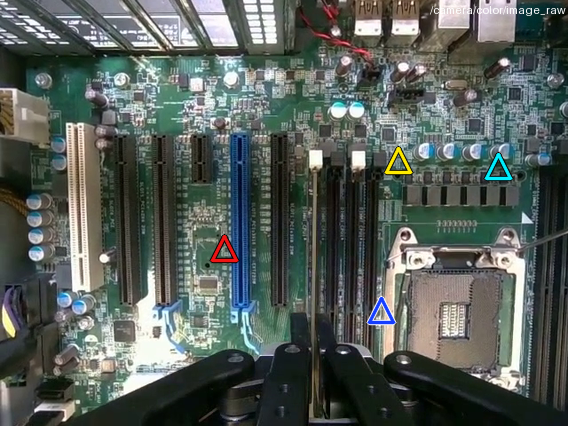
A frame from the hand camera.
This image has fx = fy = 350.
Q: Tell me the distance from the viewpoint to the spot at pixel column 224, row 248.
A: 0.191 metres
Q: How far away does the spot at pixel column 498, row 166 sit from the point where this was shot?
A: 0.186 metres
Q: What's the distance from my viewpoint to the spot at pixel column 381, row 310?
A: 0.192 metres
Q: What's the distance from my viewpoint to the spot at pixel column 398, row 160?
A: 0.186 metres
